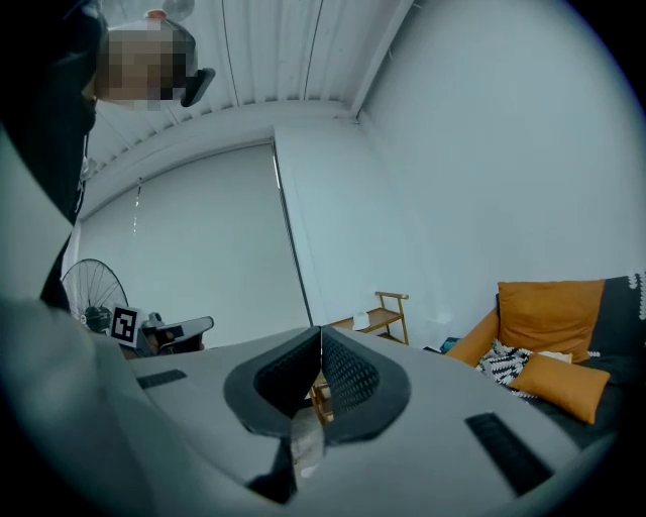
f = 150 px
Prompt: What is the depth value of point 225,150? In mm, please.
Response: 1302

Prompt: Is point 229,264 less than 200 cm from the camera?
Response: Yep

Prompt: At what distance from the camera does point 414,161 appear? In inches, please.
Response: 42.7

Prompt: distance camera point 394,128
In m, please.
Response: 1.150

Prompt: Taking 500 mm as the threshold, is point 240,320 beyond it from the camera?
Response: Yep

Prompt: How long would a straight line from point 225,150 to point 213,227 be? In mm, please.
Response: 892

